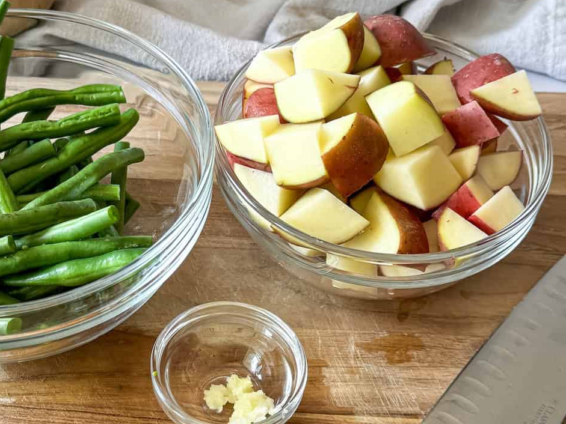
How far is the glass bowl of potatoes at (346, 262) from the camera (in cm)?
40.5
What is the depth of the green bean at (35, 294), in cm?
38.2
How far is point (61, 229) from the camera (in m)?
0.374
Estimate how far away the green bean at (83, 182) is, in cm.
40.6
